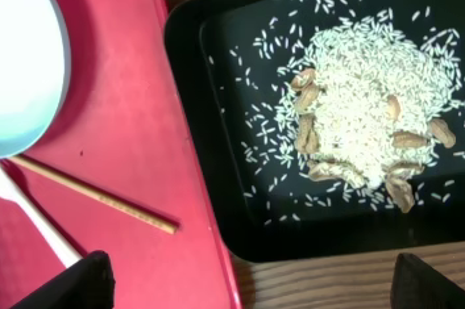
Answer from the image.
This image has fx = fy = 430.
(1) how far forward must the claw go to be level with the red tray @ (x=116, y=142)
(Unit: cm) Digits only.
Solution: 24.0
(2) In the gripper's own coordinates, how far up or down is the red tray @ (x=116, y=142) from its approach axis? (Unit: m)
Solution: down 0.095
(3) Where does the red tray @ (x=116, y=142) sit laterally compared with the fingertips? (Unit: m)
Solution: left 0.113
